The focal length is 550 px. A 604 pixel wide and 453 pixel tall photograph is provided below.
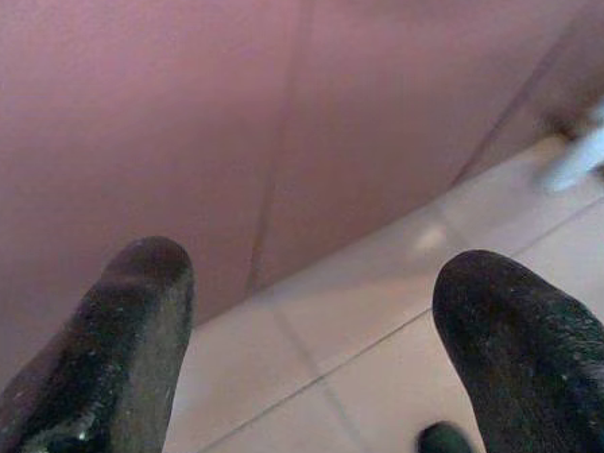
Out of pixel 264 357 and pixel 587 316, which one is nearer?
pixel 587 316

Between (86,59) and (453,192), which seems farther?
(453,192)

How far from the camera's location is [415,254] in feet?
2.772

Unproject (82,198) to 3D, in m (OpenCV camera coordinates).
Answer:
(-0.132, -0.017, 0.322)

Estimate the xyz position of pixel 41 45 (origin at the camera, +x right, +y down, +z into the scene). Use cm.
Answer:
(-10.9, -7.6, 22.0)

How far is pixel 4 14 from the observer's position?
20.0 centimetres

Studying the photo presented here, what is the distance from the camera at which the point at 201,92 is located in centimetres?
30.8

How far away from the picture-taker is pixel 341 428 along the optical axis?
70.2 centimetres

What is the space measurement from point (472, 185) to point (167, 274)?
89.0cm

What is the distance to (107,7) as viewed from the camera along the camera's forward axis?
225mm

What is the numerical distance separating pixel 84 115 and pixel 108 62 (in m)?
0.033

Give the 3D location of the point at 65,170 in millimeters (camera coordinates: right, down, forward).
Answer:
(-131, -31, 294)

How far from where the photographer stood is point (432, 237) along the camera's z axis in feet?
2.827

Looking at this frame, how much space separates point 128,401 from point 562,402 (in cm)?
5.1

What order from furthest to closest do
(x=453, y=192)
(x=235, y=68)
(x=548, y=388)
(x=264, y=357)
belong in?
(x=453, y=192)
(x=264, y=357)
(x=235, y=68)
(x=548, y=388)

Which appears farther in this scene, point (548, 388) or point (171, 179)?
point (171, 179)

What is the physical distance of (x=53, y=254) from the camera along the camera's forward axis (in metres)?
0.350

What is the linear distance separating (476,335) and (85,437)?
0.199ft

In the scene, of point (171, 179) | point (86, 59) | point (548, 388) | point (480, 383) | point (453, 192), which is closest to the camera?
point (548, 388)

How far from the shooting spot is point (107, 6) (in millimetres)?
224

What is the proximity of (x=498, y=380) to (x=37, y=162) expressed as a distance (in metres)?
0.263

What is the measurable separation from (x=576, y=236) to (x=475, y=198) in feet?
0.640

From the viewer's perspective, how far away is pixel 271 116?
0.376m
